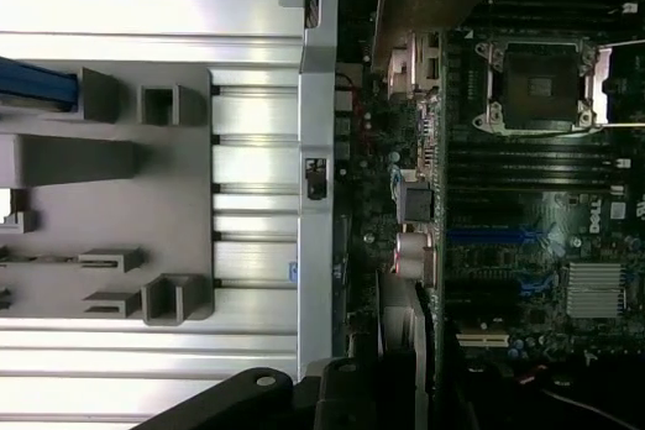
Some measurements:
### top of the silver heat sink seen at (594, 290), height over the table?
1.6 cm

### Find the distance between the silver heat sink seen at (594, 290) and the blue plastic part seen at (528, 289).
5.2 cm

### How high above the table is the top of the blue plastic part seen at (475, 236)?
1.7 cm

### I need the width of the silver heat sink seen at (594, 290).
4.5 cm

